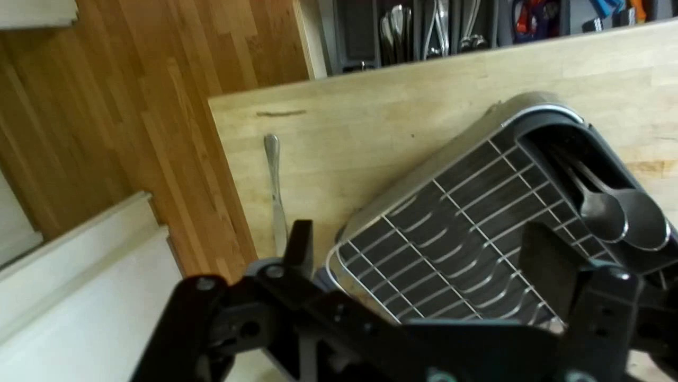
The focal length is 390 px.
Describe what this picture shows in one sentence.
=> Seen from above, a wooden countertop holds a wire dish rack with spoons in its side holder and a piece of silver cutlery lying nearby, with an open drawer of utensils beyond and black gripper parts in the foreground.
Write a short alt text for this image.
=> A black robot gripper over a wooden kitchen counter with a dish rack and an open drawer.
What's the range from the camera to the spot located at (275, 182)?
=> Approximately 0.662 meters.
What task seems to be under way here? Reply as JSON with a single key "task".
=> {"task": "putting away cutlery from a dish rack"}
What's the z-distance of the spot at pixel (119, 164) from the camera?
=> About 2.127 meters from the camera.
